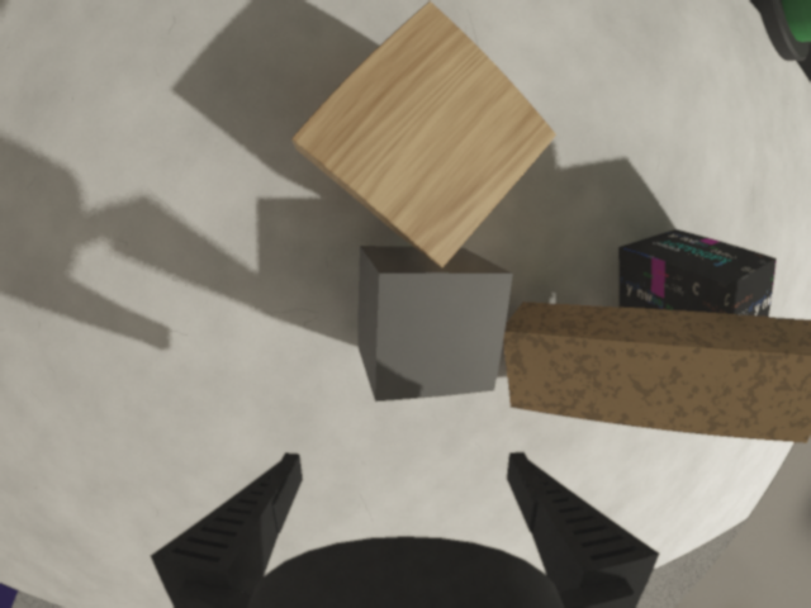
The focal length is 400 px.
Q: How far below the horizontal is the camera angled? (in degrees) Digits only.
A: 66
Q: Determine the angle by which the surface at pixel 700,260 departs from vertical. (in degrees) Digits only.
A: 0
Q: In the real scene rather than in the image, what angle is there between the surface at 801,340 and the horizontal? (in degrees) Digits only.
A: 90
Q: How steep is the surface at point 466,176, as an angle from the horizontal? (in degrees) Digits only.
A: 0
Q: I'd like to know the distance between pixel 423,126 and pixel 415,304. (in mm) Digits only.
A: 59
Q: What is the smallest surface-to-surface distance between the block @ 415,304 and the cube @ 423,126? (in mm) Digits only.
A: 4
